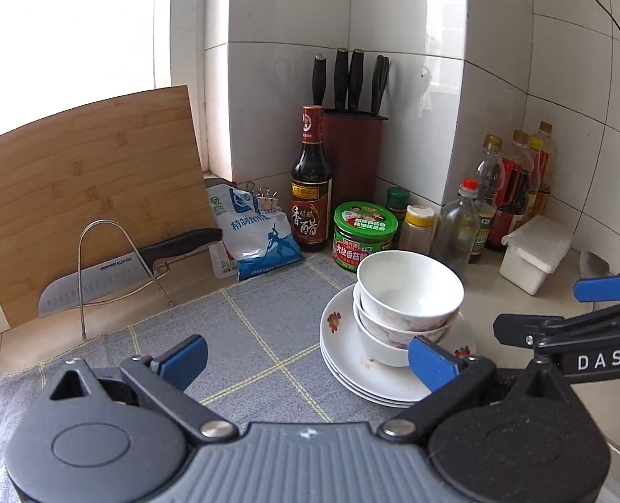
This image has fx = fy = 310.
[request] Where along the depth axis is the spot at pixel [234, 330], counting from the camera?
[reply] Around 37.7 centimetres
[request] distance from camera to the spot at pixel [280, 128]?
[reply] Around 52.2 centimetres
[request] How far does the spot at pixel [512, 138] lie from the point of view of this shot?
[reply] Around 48.7 centimetres
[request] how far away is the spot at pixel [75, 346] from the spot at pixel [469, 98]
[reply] Around 68.5 centimetres
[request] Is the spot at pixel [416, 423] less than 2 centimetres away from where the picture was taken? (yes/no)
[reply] No
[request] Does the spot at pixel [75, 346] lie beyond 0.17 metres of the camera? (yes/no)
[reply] Yes
